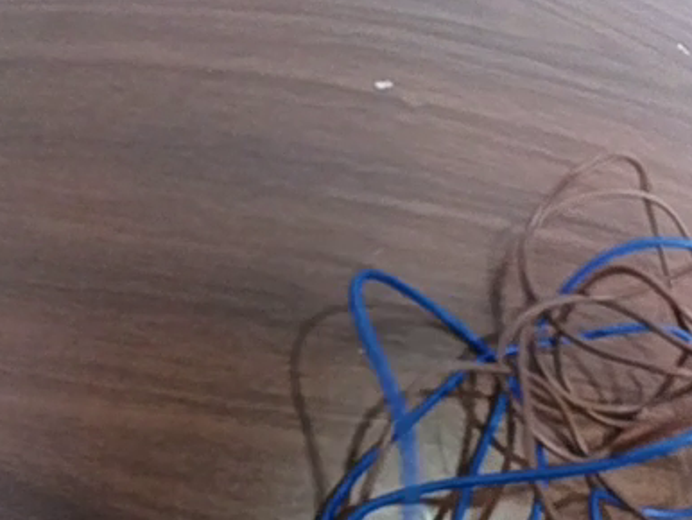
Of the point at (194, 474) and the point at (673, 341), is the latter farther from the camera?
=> Yes.
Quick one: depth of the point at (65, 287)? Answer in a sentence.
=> The estimated depth of the point at (65, 287) from the camera is 12 centimetres.
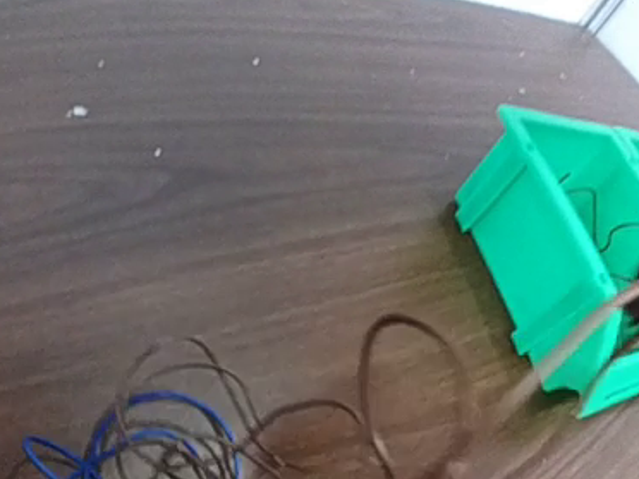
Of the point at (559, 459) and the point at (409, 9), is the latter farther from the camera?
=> Yes.
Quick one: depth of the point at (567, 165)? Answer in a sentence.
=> The estimated depth of the point at (567, 165) from the camera is 39 centimetres.
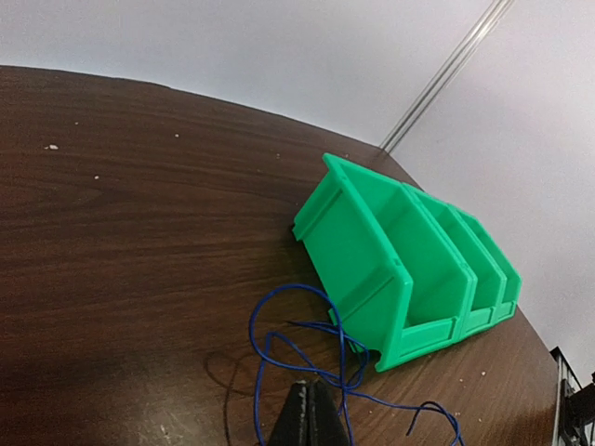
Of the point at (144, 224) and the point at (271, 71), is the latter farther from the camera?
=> Yes.
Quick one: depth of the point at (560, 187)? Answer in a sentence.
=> The estimated depth of the point at (560, 187) from the camera is 54 centimetres.
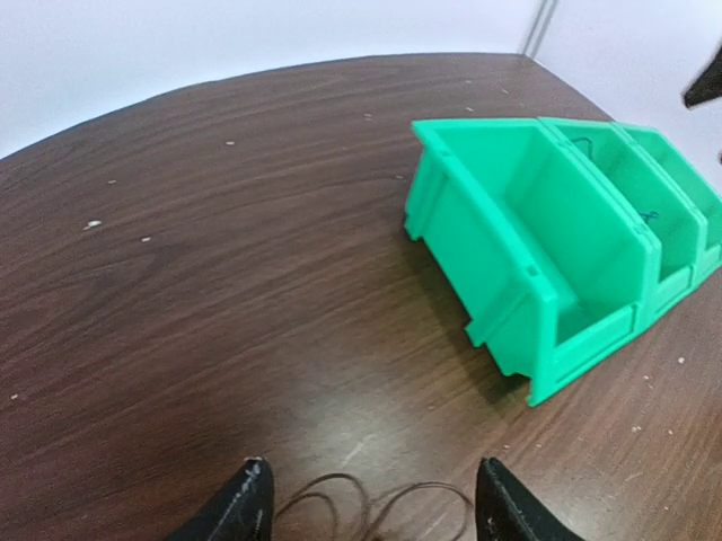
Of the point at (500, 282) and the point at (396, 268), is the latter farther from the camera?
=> Yes.
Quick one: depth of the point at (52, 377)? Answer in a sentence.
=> The estimated depth of the point at (52, 377) from the camera is 17 centimetres.
